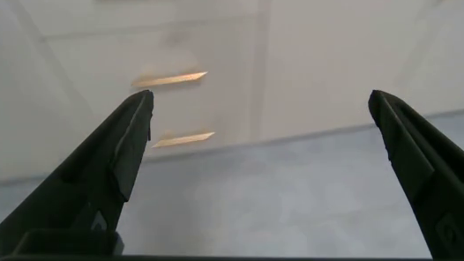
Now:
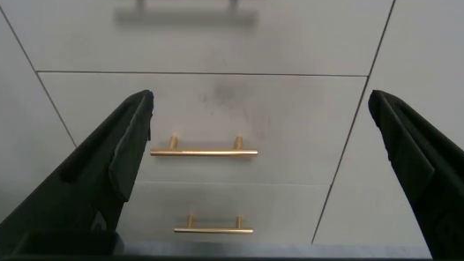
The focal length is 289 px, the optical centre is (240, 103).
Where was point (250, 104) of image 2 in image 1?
[191, 42]
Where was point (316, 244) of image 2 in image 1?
[260, 142]
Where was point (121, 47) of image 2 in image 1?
[104, 16]
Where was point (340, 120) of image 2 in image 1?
[250, 44]
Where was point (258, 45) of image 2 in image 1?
[189, 3]
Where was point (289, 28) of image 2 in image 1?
out of view
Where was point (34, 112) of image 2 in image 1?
[47, 69]
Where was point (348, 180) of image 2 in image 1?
[267, 85]
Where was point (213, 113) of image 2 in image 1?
[169, 51]
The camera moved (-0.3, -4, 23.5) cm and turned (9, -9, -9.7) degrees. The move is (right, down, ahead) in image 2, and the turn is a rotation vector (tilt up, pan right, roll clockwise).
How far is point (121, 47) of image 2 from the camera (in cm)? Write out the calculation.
Match in image 1: (104, 16)
Lens distortion: small
Corrected for the turn = (104, 16) rotated by (-9, 9, 9.7) degrees = (171, 51)
Disparity in x = 171 - 121 = 50 px
Pixels from centre = 171 - 240 = -69 px
Depth = (focal length * move right - pixels from centre * move ahead) / disparity = (289 * (-0.3) - (-69) * 23.5) / 50 = (-86.7 - (-1621.5)) / 50 = 1534.8 / 50 = 30.7 cm
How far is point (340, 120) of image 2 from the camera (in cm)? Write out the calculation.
Match in image 1: (250, 44)
Lens distortion: small
Corrected for the turn = (250, 44) rotated by (-9, 9, 9.7) degrees = (301, 96)
Disparity in x = 301 - 340 = -39 px
Pixels from centre = 301 - 240 = 61 px
Depth = (focal length * move right - pixels from centre * move ahead) / disparity = (289 * (-0.3) - 61 * 23.5) / (-39) = (-86.7 - 1433.5) / (-39) = -1520.2 / (-39) = 39.0 cm
